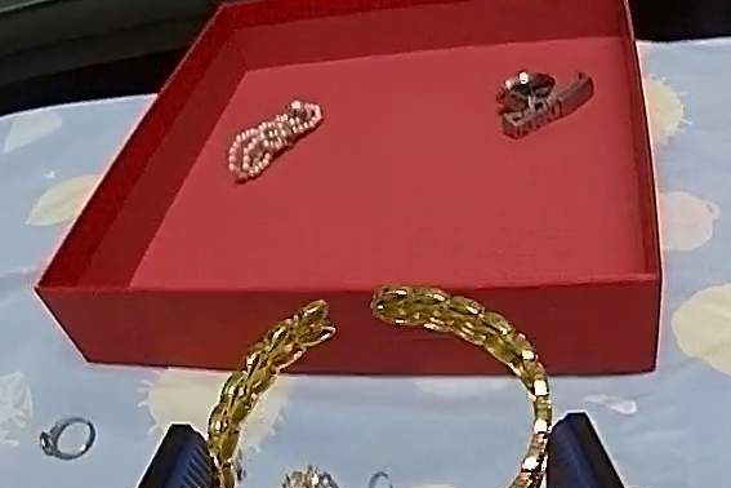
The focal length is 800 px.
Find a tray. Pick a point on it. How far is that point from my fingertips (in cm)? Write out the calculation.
Where the fingertips would meet: at (379, 447), depth: about 12.9 cm
Tray: at (181, 261), depth: about 37.1 cm
Forward = object depth - fingertip depth = 37.1 - 12.9 = 24.2 cm
Right of the fingertips: about -9.2 cm
Down from the fingertips: about -2.1 cm
Distance = sqrt(forward^2 + right^2 + down^2) = sqrt(24.2^2 + (-9.2)^2 + (-2.1)^2) = 26.0 cm
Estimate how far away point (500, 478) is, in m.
0.249
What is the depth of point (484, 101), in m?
0.413
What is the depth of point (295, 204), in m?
0.385
